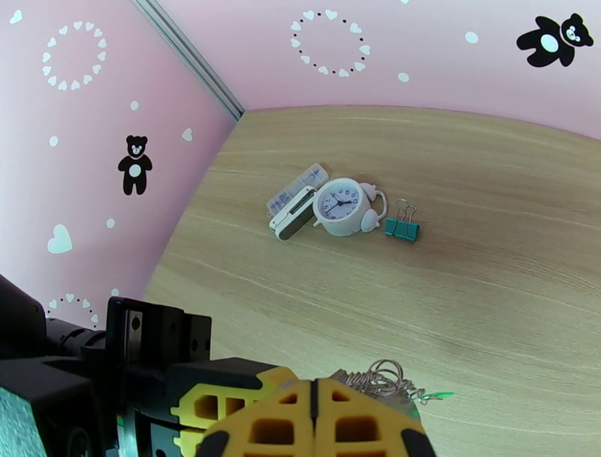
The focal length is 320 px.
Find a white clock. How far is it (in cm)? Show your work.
Pixel: (342, 201)
Edge pixels: (350, 179), (350, 234)
Span in pixels = 234 − 179 = 55 px
True span ≈ 9.0 cm
Distance from the camera = focal length × true span / span in pixels = 320 × 9.0 / 55 = 52.4 cm
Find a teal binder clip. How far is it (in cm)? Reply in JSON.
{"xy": [401, 227], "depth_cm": 45.7}
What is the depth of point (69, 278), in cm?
55.2
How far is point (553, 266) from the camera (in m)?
0.338
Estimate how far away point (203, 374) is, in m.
0.105
